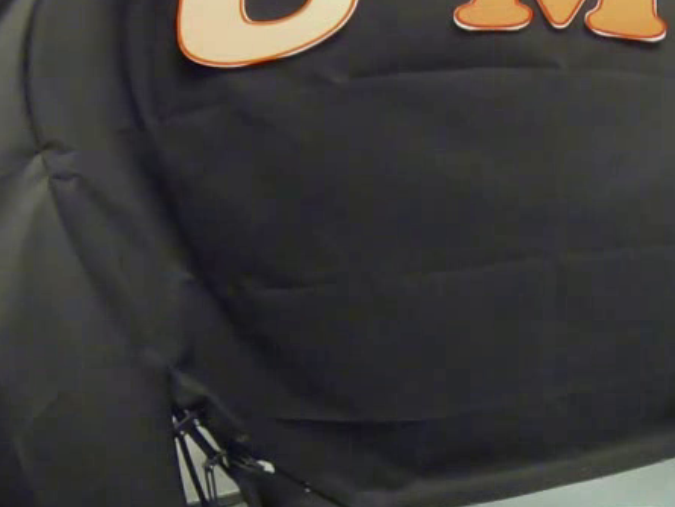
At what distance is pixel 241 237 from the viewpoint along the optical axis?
76.2 centimetres

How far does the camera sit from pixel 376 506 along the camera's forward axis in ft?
3.091

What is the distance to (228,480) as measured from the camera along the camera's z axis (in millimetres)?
960

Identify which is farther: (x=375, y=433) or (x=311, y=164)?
(x=375, y=433)

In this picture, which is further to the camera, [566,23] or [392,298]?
[392,298]

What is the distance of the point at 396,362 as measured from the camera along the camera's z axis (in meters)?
0.807

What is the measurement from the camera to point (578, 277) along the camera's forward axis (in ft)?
2.357

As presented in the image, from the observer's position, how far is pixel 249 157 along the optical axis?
71.7cm

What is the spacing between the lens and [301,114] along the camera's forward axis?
0.686 meters

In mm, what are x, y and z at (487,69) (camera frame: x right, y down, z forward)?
(182, -309, 638)

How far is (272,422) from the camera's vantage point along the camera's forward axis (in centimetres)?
88.2

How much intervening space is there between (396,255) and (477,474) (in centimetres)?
57.5

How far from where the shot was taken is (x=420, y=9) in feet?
2.036

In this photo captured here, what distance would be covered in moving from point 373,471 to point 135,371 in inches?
21.22

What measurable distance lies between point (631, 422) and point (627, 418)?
26mm

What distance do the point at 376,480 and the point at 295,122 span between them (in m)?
0.791

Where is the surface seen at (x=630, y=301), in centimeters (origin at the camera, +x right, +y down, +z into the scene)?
(49.9, 8.1, 72.1)

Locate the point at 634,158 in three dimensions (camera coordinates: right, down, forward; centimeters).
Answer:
(43.4, -19.1, 64.2)

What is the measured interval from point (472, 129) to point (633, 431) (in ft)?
2.592

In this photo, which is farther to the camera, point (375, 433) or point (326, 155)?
point (375, 433)

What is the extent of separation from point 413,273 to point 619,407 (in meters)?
0.539
